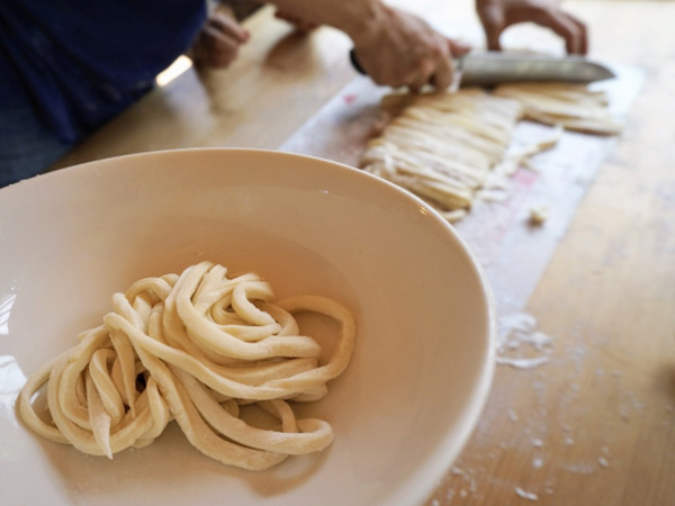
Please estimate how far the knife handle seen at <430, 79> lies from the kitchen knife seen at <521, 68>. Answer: around 0.099m
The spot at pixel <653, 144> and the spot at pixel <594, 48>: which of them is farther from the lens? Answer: the spot at pixel <594, 48>
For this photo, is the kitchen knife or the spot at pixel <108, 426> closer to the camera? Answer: the spot at pixel <108, 426>
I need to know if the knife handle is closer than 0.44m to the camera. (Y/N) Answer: N
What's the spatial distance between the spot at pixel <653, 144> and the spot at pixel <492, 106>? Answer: around 0.165m
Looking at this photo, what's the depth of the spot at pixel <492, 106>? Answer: around 0.927m
